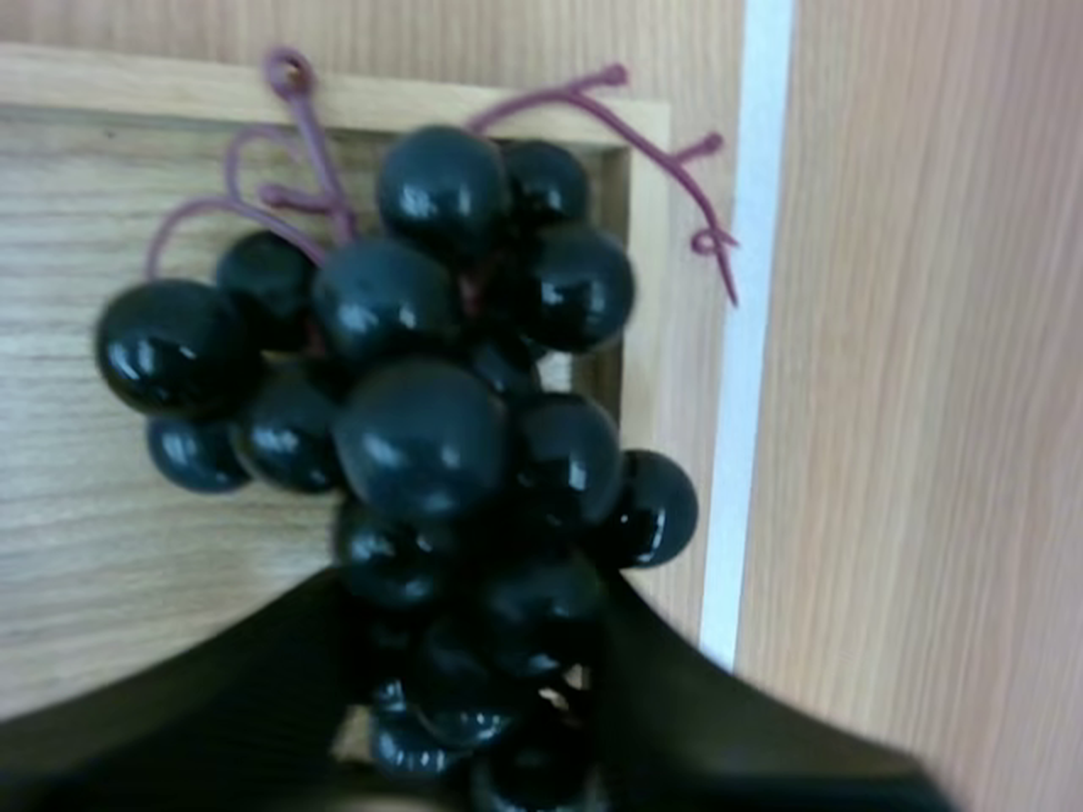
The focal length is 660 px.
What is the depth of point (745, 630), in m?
0.193
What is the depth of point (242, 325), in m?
0.103
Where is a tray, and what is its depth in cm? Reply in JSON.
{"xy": [102, 170], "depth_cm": 11.2}
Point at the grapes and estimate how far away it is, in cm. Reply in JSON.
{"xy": [425, 425], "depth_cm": 7.6}
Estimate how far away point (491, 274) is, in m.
0.099
